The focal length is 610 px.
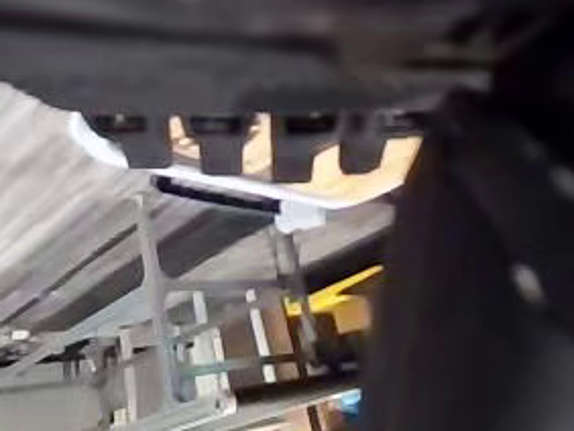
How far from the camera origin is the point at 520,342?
0.156 feet

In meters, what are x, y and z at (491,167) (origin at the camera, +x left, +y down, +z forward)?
(-0.017, -0.004, 0.053)

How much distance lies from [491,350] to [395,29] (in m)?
0.027

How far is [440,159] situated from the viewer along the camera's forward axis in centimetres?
5.6

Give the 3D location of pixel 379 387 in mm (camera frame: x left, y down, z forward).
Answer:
(-9, 17, 62)

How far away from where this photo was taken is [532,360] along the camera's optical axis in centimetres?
4.7

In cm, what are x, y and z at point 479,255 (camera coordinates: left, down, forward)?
(-1.6, 0.3, 5.1)

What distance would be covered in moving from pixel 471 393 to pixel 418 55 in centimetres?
3.0

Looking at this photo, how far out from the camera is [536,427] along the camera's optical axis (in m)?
0.047

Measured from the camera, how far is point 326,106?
0.243ft

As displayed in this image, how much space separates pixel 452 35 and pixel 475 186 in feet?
0.045

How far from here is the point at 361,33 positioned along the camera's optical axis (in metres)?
0.051

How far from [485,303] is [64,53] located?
0.137 feet

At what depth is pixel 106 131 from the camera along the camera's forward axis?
125 mm

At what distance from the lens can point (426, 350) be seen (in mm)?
56

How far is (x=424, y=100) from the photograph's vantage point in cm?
6.6

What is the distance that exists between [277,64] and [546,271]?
0.028m
